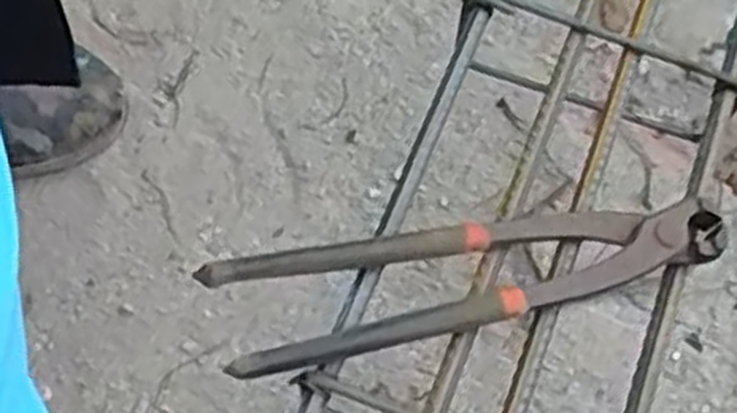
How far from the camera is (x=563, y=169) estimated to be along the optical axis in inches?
26.15

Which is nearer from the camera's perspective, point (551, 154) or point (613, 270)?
point (613, 270)

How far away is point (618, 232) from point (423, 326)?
10.4cm

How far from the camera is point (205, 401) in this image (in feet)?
1.91

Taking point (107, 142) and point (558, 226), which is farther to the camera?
point (107, 142)

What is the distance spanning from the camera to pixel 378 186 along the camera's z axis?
642mm

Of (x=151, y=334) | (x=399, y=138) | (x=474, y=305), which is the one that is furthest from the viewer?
(x=399, y=138)

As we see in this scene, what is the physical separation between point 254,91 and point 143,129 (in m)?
0.08

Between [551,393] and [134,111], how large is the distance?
1.039 feet

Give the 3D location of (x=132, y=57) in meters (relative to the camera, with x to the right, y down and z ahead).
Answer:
(-0.159, -0.100, 0.668)

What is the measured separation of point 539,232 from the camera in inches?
17.47

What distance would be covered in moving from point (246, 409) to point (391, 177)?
0.17 m

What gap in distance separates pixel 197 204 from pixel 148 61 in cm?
11.3

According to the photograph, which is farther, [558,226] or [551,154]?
[551,154]

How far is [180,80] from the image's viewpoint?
2.178ft

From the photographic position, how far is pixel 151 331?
593 millimetres

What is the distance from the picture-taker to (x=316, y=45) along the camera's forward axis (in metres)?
0.69

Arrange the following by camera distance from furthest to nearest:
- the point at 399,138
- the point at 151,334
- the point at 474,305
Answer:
the point at 399,138 → the point at 151,334 → the point at 474,305

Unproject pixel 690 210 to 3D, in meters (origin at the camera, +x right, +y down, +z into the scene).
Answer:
(0.141, 0.002, 0.443)

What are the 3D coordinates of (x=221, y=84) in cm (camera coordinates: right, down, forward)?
(-9.8, -8.1, 66.6)

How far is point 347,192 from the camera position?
0.64 m

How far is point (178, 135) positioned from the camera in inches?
25.32

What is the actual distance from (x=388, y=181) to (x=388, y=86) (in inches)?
2.86
